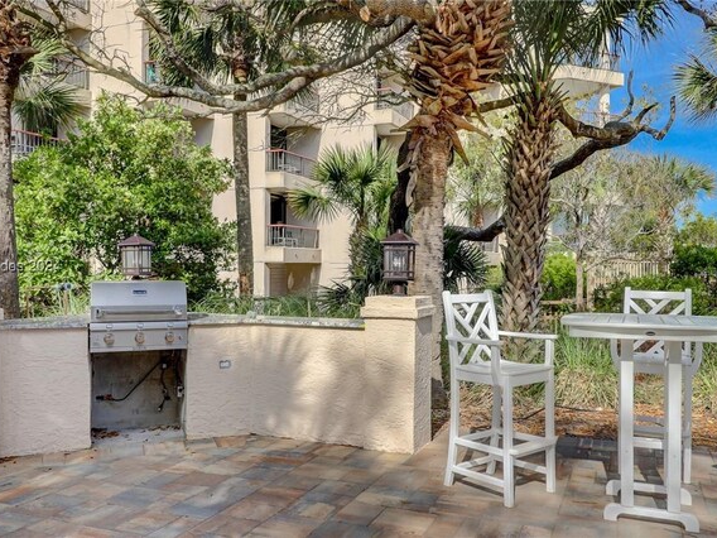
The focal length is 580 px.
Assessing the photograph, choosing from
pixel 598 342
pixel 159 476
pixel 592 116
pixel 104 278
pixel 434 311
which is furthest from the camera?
pixel 592 116

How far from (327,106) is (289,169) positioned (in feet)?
23.5

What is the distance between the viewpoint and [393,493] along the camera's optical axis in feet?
12.3

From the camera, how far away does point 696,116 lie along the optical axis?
963 centimetres

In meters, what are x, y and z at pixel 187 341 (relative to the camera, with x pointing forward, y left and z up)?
(4.81, 1.40, -0.60)

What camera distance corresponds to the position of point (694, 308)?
25.4 ft

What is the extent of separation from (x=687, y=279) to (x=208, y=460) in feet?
24.7

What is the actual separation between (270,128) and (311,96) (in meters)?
7.51

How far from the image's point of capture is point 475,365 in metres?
4.00

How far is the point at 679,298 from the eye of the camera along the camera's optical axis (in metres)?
4.34

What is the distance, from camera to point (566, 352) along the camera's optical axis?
21.4 feet

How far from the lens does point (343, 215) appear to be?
18431 millimetres

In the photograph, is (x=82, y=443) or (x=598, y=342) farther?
(x=598, y=342)

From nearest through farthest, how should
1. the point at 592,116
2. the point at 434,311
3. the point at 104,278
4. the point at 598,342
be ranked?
the point at 434,311 < the point at 598,342 < the point at 104,278 < the point at 592,116

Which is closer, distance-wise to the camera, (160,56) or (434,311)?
(434,311)

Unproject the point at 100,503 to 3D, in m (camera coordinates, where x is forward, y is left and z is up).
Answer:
(3.57, 1.57, -1.42)

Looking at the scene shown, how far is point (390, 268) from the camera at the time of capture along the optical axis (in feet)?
15.3

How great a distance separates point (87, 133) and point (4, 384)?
17.9 feet

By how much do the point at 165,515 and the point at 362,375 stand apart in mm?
1839

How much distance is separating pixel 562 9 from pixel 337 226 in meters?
13.8

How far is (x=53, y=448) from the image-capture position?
14.8 ft

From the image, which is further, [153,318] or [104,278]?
[104,278]

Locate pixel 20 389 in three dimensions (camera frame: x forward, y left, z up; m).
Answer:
(4.43, 2.54, -0.91)
